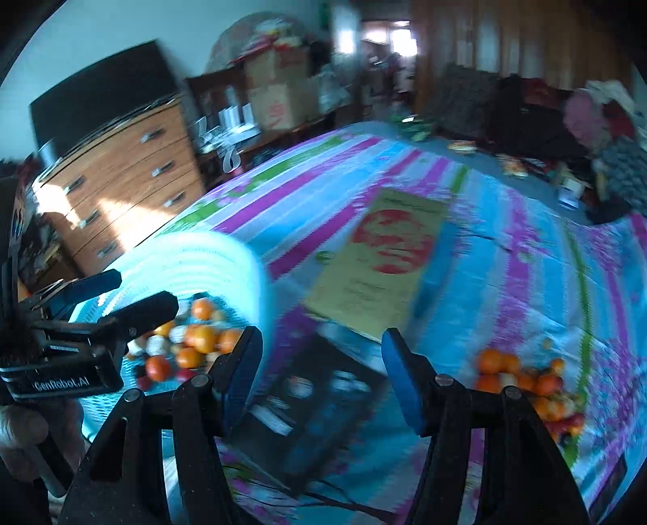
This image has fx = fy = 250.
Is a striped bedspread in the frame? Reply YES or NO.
YES
